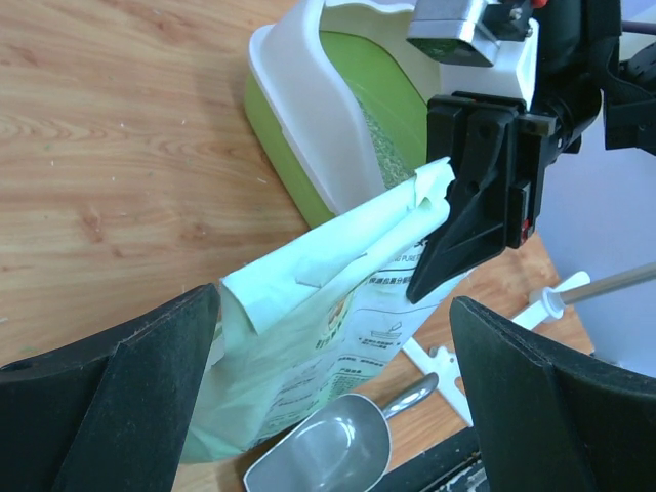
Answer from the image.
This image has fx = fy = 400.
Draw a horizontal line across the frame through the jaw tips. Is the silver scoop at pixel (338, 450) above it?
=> No.
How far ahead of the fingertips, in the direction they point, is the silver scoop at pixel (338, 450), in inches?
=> 0.5 in in the pointing direction.
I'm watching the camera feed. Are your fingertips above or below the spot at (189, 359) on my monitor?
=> In the picture, the fingertips are above the spot at (189, 359).
